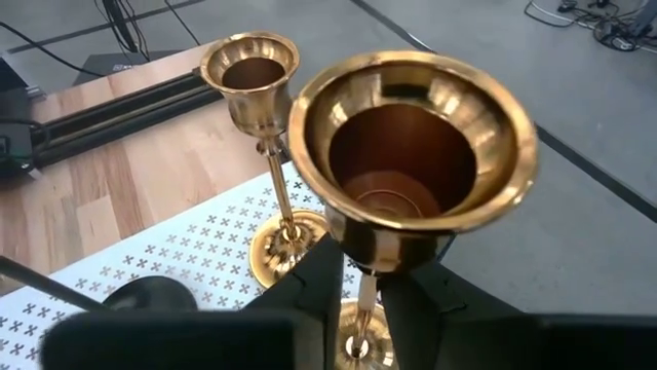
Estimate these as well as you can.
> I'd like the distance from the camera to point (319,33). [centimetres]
Roughly 222.8 centimetres
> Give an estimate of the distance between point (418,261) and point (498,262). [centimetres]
Roughly 136.9 centimetres
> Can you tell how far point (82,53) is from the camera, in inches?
Roughly 83.5 inches
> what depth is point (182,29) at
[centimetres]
Roughly 229.0 centimetres
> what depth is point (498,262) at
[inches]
Roughly 49.7 inches
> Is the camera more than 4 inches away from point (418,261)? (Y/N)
N
